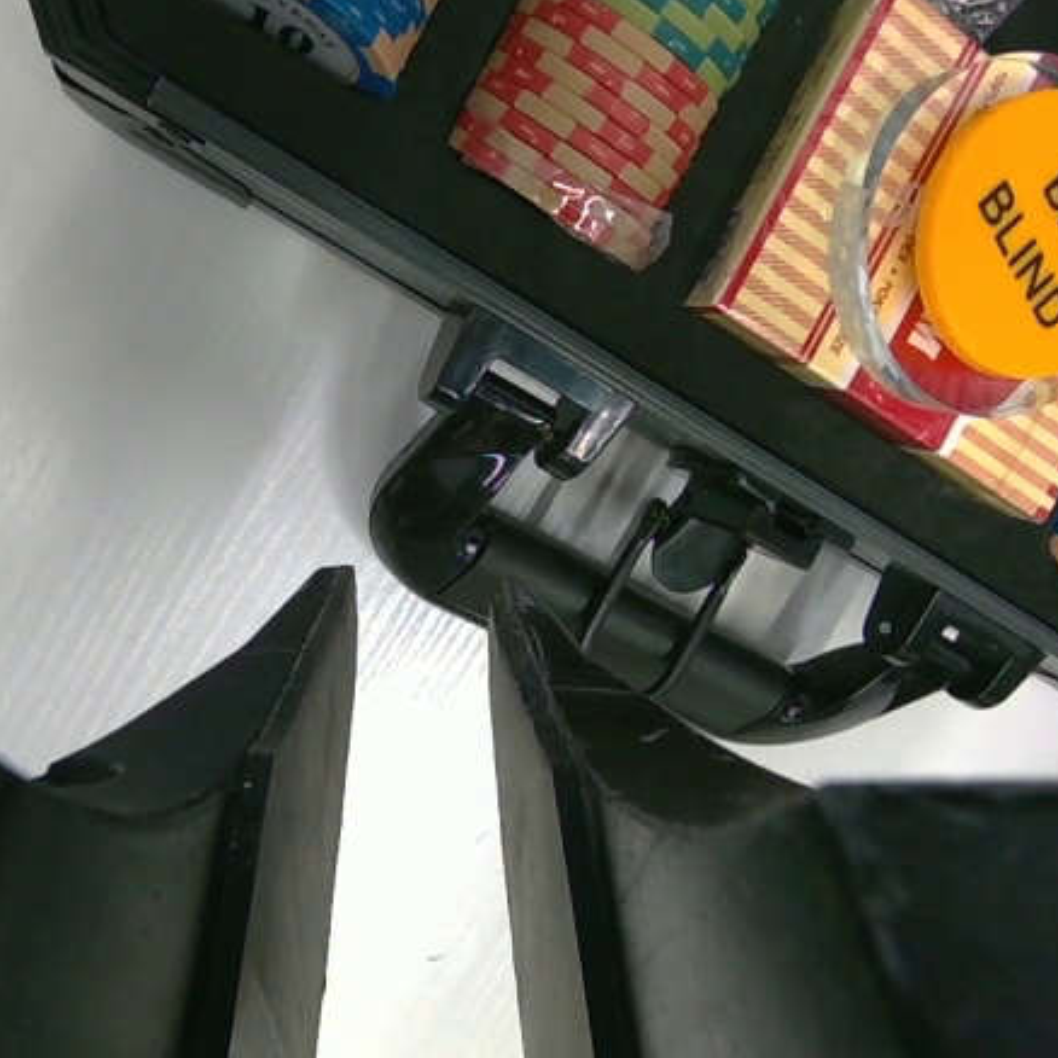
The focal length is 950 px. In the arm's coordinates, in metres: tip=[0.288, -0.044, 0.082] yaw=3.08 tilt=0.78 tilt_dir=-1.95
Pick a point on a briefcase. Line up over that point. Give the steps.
Briefcase: pixel (233, 153)
Going straight down, the gripper lands at: (329, 524)
Error right in the picture ≈ -0.025 m
Error up in the picture ≈ 0.070 m
Picture right, in the arm's axes = (cos(yaw), sin(yaw)) = (cos(3.08), sin(3.08)) = (-0.998, 0.062)
Picture up, in the arm's axes = (-sin(yaw), cos(yaw)) = (-0.062, -0.998)
Move = error right · picture right + error up · picture up = -0.025 · (-0.998, 0.062) + 0.070 · (-0.062, -0.998) = (0.021, -0.071) m
Goal = tip + move = (0.288, -0.044) + (0.021, -0.071) = (0.309, -0.115) m
Distance to move = √(0.021² + (-0.071)²) = 0.074 m
Lined up already (within 0.02 m)? 0.074 ≥ 0.02, so no
